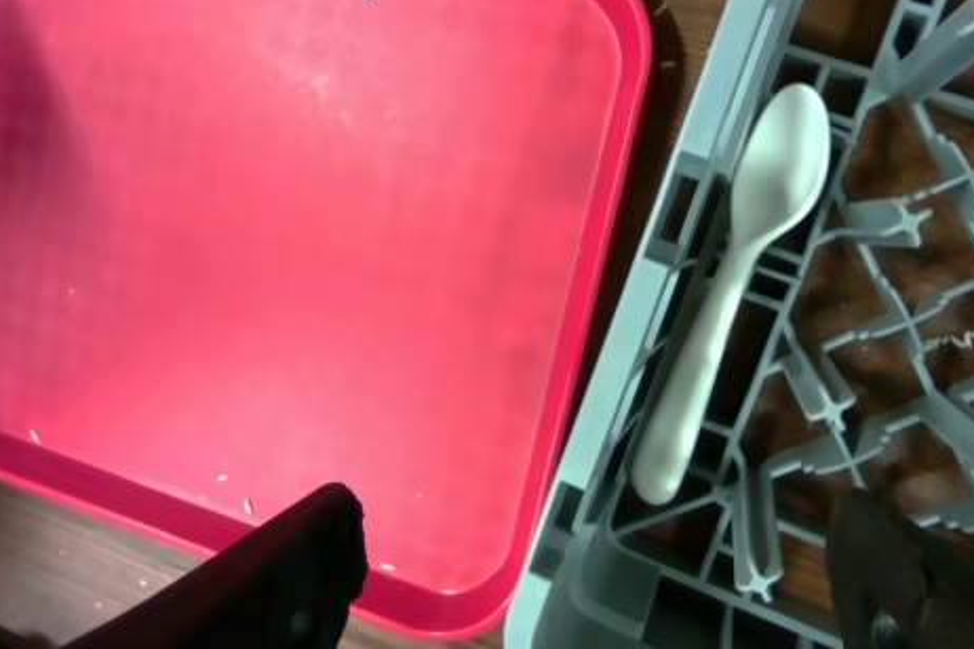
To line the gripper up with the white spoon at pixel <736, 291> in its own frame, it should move 49 mm right and 34 mm down.
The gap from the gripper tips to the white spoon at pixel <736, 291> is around 152 mm.
